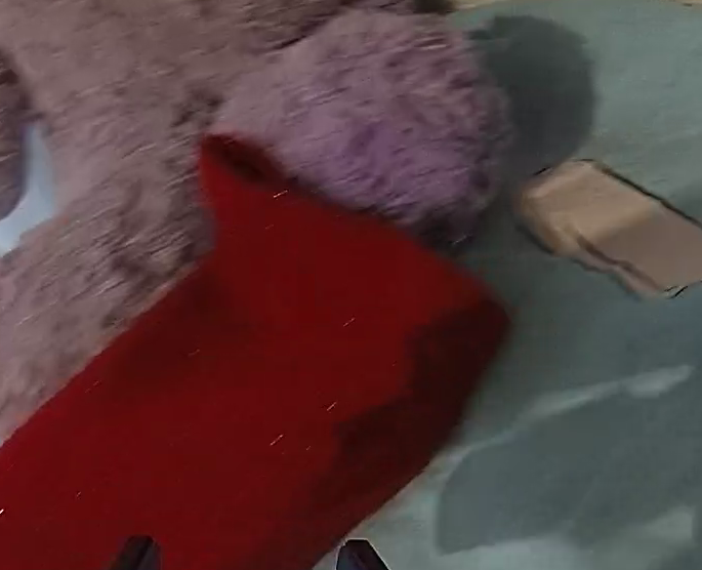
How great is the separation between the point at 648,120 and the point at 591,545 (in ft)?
0.469

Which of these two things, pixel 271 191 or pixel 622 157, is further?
pixel 622 157

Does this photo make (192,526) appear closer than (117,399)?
Yes

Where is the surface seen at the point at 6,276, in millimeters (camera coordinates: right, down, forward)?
(-126, -5, 263)

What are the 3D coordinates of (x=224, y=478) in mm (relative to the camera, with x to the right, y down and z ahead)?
(-33, 52, 199)

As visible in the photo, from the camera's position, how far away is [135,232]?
0.258 meters

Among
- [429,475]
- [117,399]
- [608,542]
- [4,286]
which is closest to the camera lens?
[608,542]

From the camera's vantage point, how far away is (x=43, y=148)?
318 mm

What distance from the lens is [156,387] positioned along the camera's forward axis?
222 millimetres

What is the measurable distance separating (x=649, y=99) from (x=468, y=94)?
0.088 metres

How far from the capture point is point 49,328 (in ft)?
0.802

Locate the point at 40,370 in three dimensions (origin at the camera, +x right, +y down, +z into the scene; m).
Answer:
(-0.103, 0.027, 0.240)

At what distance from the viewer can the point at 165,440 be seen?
0.211m

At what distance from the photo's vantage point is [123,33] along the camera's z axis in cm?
27.7

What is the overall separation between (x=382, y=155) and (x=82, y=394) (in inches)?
4.60

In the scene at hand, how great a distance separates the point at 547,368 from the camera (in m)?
0.195

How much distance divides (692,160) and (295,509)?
15.3 cm

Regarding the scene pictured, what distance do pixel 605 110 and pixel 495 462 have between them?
13.3cm

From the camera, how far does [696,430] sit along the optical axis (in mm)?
160

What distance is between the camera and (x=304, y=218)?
20.0 centimetres

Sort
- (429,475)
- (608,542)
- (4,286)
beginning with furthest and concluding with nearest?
1. (4,286)
2. (429,475)
3. (608,542)

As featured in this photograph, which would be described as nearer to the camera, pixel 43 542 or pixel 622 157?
pixel 43 542

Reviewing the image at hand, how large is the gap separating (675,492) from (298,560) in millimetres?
97
